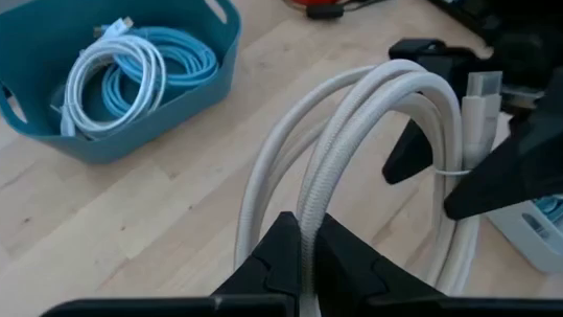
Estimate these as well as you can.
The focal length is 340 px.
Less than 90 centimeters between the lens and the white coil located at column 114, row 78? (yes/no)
yes
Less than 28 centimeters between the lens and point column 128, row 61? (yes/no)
no
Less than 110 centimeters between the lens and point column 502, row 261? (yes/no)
yes
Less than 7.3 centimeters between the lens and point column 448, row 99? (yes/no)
no
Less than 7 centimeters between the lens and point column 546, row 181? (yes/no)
no
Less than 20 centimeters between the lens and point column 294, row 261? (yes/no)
yes
